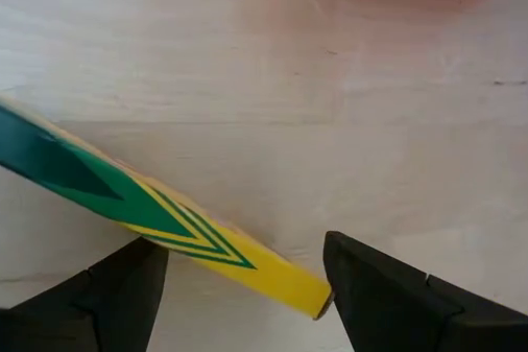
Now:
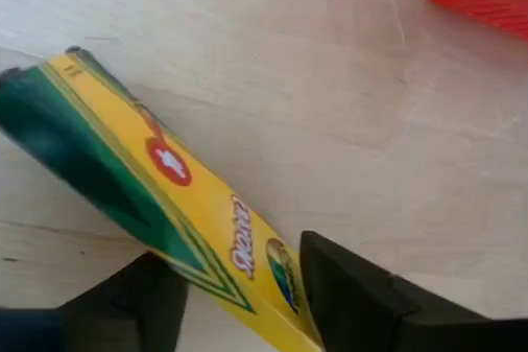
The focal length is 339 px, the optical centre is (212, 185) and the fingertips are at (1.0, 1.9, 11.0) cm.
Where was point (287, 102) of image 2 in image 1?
[217, 102]
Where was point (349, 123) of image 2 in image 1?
[288, 107]
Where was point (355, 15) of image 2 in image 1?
[261, 1]
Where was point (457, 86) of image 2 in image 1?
[389, 42]
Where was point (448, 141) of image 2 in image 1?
[397, 98]
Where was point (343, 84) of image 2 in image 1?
[269, 70]
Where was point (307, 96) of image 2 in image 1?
[235, 91]
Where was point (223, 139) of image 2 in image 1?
[165, 153]
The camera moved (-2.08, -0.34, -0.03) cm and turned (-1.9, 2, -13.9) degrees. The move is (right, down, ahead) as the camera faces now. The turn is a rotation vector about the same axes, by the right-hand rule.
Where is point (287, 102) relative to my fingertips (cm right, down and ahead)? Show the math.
Same point in image 1: (217, 102)
Lens distortion: small
Corrected for the turn = (217, 102) rotated by (1.9, -2, 13.9) degrees = (227, 92)
Shift in x = 227 - 287 = -60 px
Pixels from centre = 227 - 212 = 15 px
Depth = (focal length · move right - pixels from centre · move ahead) / shift = (339 · (-2.08) - 15 · (-0.03)) / (-60) = (-705.12 - (-0.45)) / (-60) = -704.67 / (-60) = 11.7 cm
Right of the camera = (x - centre x) · depth / focal length = (287 - 212) · 11.7 / 339 = 2.6 cm
Down from the camera = (y - centre y) · depth / focal length = (102 - 185) · 11.7 / 339 = -2.9 cm
Offset = (right, down, depth) - fingertips = (2.6, -2.9, 11.7) - (1.0, 1.9, 11.0) = (1.6, -4.8, 0.7) cm
If I closed now, would that point be between the fingertips? no
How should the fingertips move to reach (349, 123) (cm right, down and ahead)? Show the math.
Same point in image 1: (288, 107)
Lens distortion: small
Corrected for the turn = (288, 107) rotated by (1.9, -2, 13.9) degrees = (294, 115)
Shift in x = 294 - 349 = -55 px
Pixels from centre = 294 - 212 = 82 px
Depth = (focal length · move right - pixels from centre · move ahead) / shift = (339 · (-2.08) - 82 · (-0.03)) / (-55) = (-705.12 - (-2.46)) / (-55) = -702.66 / (-55) = 12.8 cm
Right of the camera = (x - centre x) · depth / focal length = (349 - 212) · 12.8 / 339 = 5.2 cm
Down from the camera = (y - centre y) · depth / focal length = (123 - 185) · 12.8 / 339 = -2.3 cm
Offset = (right, down, depth) - fingertips = (5.2, -2.3, 12.8) - (1.0, 1.9, 11.0) = (4.2, -4.2, 1.8) cm
If I closed now, would that point be between the fingertips? no
